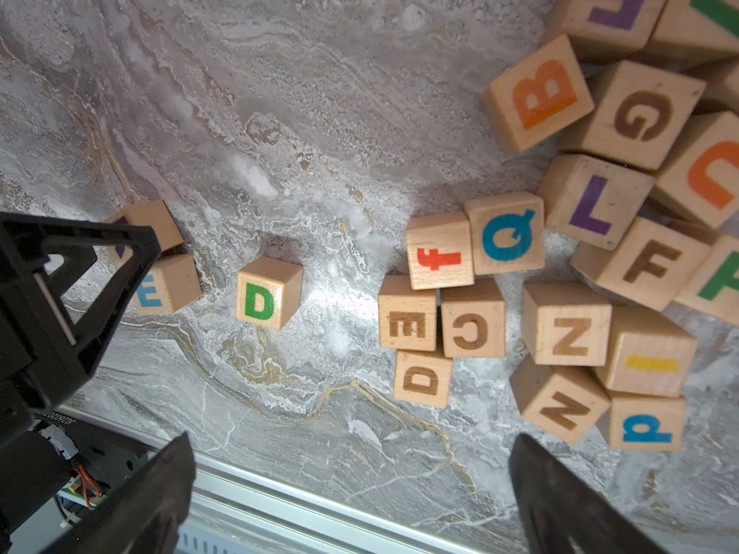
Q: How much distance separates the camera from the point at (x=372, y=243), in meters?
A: 0.191 meters
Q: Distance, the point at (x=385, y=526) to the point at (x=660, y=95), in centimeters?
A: 29.9 centimeters
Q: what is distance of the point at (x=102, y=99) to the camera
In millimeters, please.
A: 190 millimeters
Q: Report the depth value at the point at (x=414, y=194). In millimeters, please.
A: 179 millimeters
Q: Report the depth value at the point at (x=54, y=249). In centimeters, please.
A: 11.7 centimeters
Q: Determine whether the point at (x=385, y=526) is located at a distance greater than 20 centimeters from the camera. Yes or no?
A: yes
